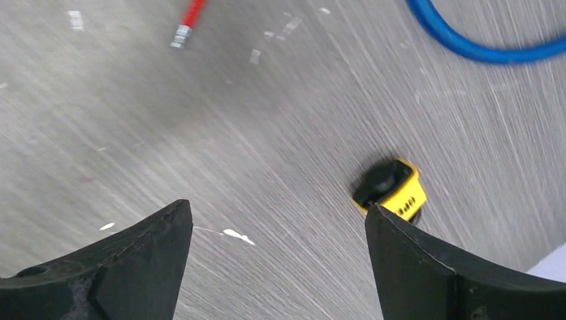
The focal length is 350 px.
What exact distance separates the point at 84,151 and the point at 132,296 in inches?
5.69

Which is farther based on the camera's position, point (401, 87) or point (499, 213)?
point (499, 213)

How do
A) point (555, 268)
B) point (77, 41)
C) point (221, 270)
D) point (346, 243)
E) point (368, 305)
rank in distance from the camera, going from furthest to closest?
point (555, 268) > point (368, 305) > point (346, 243) > point (221, 270) > point (77, 41)

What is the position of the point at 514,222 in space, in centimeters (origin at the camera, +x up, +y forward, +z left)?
(-6.3, 35.1, -23.6)

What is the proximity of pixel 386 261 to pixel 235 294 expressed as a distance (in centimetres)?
19.5

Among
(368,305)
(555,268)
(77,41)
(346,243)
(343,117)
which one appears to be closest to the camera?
(77,41)

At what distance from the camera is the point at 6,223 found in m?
0.210

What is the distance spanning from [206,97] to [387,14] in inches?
5.03

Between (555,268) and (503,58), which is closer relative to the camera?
(503,58)

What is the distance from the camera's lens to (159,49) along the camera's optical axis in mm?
198

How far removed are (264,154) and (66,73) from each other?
0.124m

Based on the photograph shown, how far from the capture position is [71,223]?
22.1 centimetres

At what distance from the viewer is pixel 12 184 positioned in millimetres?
203

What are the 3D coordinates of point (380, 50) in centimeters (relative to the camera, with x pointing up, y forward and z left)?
(7.3, 23.6, -6.5)

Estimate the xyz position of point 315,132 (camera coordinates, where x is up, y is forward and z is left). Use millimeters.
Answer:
(19, 246, -23)

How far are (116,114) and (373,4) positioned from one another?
6.74 inches

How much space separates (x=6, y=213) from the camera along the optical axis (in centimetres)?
20.7

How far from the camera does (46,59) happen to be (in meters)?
0.184

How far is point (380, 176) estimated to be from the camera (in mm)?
259

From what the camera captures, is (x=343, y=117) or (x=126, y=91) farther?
(x=343, y=117)

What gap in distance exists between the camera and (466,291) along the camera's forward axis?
66 mm

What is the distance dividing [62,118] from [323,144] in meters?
0.163

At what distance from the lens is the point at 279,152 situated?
0.801ft
